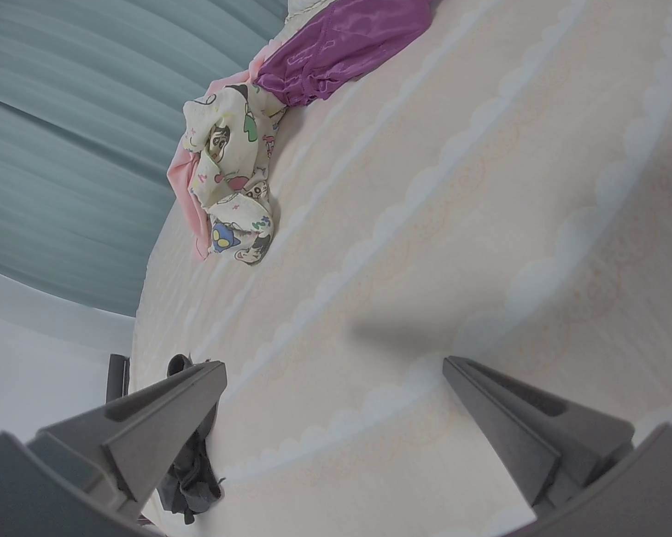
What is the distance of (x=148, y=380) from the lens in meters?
0.523

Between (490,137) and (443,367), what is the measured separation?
116 millimetres

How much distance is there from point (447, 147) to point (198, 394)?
166mm

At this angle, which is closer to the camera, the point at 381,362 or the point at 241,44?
the point at 381,362

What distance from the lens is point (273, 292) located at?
201mm

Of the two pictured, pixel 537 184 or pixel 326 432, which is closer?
pixel 537 184

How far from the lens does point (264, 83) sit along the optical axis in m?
0.234

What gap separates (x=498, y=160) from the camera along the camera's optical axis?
9.8 cm

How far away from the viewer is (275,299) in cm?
19.6

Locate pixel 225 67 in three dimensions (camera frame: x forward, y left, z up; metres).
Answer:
(0.990, 0.621, 1.120)

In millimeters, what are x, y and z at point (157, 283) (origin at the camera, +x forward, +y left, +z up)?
(746, 649, -66)

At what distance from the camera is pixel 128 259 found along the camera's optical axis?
5.373 ft

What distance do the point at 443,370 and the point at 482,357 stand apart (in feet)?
0.057

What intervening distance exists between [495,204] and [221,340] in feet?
0.907

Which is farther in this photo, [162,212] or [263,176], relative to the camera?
[162,212]

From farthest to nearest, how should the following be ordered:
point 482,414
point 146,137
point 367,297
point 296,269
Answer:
point 146,137, point 296,269, point 367,297, point 482,414

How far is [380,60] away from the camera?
17.9cm

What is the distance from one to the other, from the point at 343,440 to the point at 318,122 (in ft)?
0.912

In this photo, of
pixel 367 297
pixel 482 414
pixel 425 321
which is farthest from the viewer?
pixel 367 297

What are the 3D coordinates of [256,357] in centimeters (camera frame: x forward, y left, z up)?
(19.5, 6.8, -7.8)

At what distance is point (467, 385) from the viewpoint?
0.074 m

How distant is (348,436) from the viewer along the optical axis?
0.117 m

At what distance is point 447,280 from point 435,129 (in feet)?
0.309
